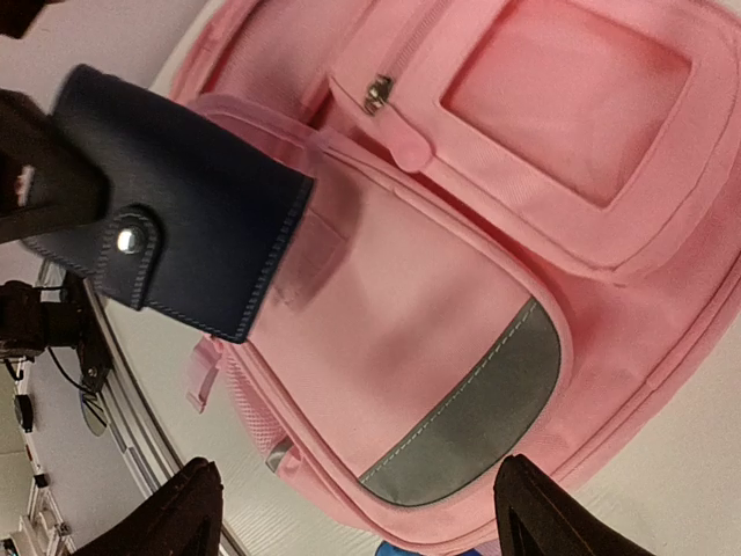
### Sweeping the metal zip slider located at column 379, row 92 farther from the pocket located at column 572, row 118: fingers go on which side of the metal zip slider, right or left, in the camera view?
Right.

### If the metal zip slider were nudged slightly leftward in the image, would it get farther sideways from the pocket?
Yes.

